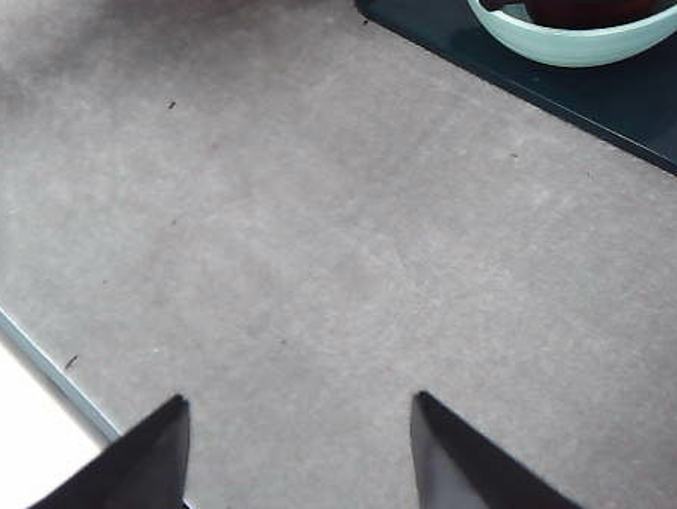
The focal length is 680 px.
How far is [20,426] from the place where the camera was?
34.7 cm

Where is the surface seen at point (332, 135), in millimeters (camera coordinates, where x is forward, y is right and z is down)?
(365, -3, -64)

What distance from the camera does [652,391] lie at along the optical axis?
0.940 ft

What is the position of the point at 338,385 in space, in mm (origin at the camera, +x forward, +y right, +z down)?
(316, 0, 61)

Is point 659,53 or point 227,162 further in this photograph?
point 227,162

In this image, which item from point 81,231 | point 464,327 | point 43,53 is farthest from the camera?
point 43,53

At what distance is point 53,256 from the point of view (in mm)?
380

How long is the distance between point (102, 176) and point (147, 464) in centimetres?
32.7

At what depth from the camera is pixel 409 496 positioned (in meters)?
0.293

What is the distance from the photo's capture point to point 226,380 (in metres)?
0.330

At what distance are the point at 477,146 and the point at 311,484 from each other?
180mm

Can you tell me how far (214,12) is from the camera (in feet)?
1.367

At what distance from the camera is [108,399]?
341 millimetres

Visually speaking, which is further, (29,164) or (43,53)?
(43,53)

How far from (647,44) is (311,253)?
175 mm

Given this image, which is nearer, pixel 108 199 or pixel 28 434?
pixel 28 434

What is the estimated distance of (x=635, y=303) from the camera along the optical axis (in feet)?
0.985

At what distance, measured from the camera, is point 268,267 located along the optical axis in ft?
1.133

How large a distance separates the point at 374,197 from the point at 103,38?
219 millimetres

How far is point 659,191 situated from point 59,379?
0.306m

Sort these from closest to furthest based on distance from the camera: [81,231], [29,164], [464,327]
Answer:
[464,327] < [81,231] < [29,164]

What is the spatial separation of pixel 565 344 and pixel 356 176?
129 millimetres

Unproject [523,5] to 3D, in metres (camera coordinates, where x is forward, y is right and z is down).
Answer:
(0.344, 0.091, -0.123)
